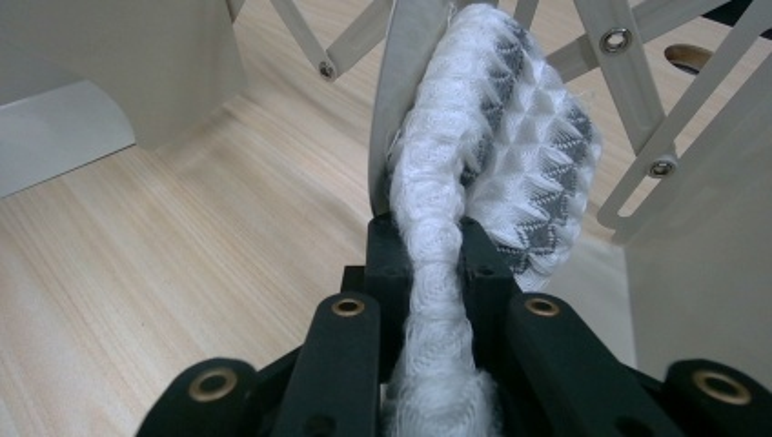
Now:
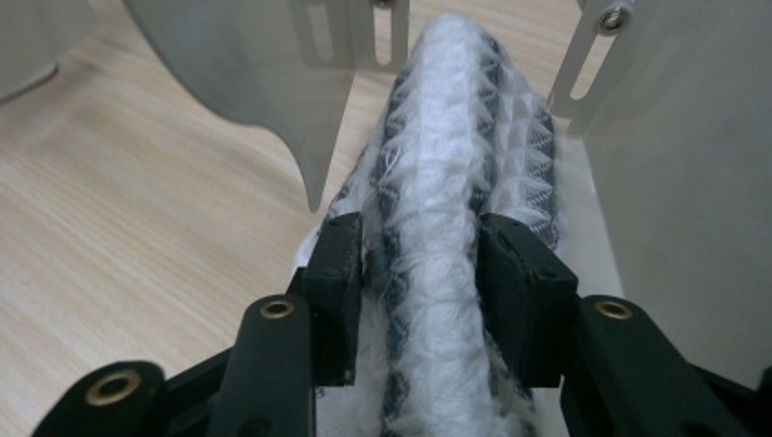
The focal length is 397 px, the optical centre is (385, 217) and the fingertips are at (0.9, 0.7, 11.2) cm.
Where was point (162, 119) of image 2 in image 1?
[279, 166]
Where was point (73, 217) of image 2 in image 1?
[205, 236]
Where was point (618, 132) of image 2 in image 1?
[654, 249]
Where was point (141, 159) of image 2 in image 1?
[259, 197]
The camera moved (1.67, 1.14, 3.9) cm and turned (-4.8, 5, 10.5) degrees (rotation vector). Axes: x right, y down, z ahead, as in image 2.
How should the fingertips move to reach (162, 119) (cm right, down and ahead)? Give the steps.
In image 1: (279, 166)
Lens distortion: small
Without the rotation = (279, 166) rotated by (4.8, -5, -10.5) degrees = (228, 154)
Disparity in x = 228 - 162 = 66 px
Pixels from centre = 228 - 385 = -157 px
Depth = (focal length * move right - pixels from centre * move ahead) / disparity = (397 * 1.67 - (-157) * 3.9) / 66 = (662.99 - (-612.3)) / 66 = 1275.29 / 66 = 19.3 cm
Right of the camera ~ -10.9 cm
Down from the camera ~ -4.9 cm
From the fingertips = (right, down, depth) - fingertips = (-10.9, -4.9, 19.3) - (0.9, 0.7, 11.2) = (-11.8, -5.6, 8.1) cm
Would closing now pinch that exact spot? no
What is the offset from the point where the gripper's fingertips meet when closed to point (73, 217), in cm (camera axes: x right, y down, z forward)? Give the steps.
In image 1: (205, 236)
Lens distortion: small
Without the rotation = (205, 236) rotated by (4.8, -5, -10.5) degrees = (166, 240)
Disparity in x = 166 - 73 = 93 px
Pixels from centre = 166 - 385 = -219 px
Depth = (focal length * move right - pixels from centre * move ahead) / disparity = (397 * 1.67 - (-219) * 3.9) / 93 = (662.99 - (-854.1)) / 93 = 1517.09 / 93 = 16.3 cm
Right of the camera = (x - centre x) * depth / focal length = (73 - 385) * 16.3 / 397 = -12.8 cm
Down from the camera = (y - centre y) * depth / focal length = (217 - 217) * 16.3 / 397 = 0.0 cm
From the fingertips = (right, down, depth) - fingertips = (-12.8, 0.0, 16.3) - (0.9, 0.7, 11.2) = (-13.7, -0.7, 5.1) cm
Would closing now pinch that exact spot? no
